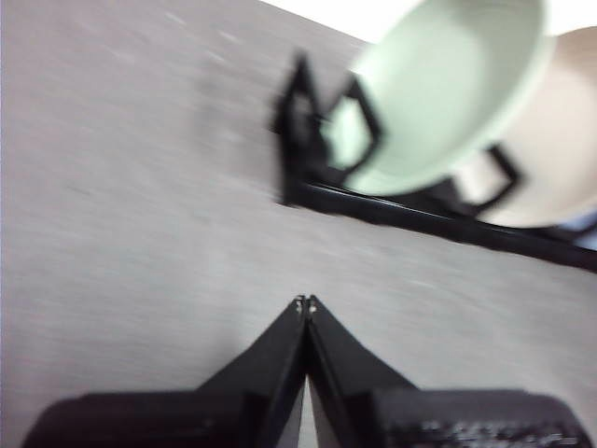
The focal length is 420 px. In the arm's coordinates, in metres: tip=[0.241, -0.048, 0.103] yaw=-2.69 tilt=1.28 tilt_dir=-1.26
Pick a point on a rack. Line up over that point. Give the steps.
Rack: at (308, 149)
Going straight down, the gripper lands at: (216, 440)
Offset right in the picture: about 0.020 m
Offset up in the picture: about 0.178 m
Picture right, in the arm's axes = (cos(yaw), sin(yaw)) = (cos(-2.69), sin(-2.69)) = (-0.900, -0.436)
Picture up, in the arm's axes = (-sin(yaw), cos(yaw)) = (0.436, -0.900)
Move = offset right * picture right + offset up * picture up = 0.020 * (-0.900, -0.436) + 0.178 * (0.436, -0.900) = (0.060, -0.169) m
Target = tip + move = (0.241, -0.048) + (0.060, -0.169) = (0.301, -0.217) m
Distance to move = sqrt(0.060^2 + (-0.169)^2) = 0.179 m
Lined up before the move (within 0.02 m)? 0.179 >= 0.02, so no
